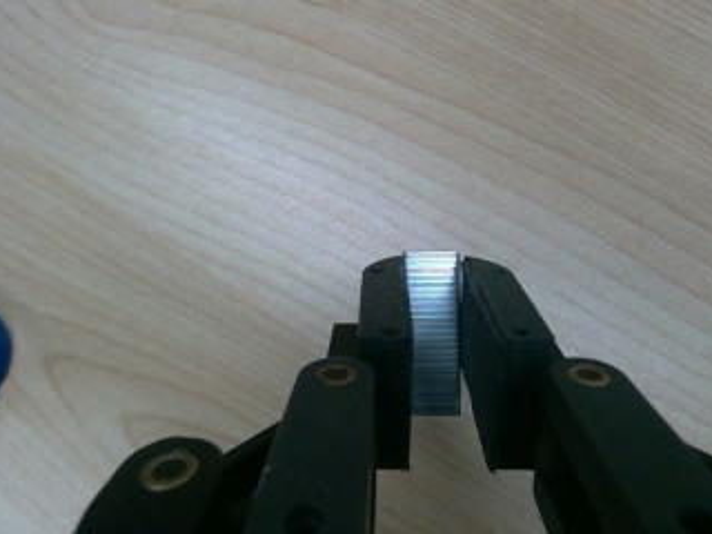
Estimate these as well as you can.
What depth would a depth sensor at the camera report for the spot at pixel 38,441 (mm)? Number only. -> 134
Distance, the spot at pixel 337,361 to the spot at pixel 38,441 (mm)? Number only. -> 106
Farther one, the spot at pixel 5,434 or the spot at pixel 337,361? -> spot at pixel 5,434
What is the depth value of the spot at pixel 497,105 (mm)? Number only. -> 138
How far off is the spot at pixel 72,328 from whoever took this picture (mm)? Number only. -> 139
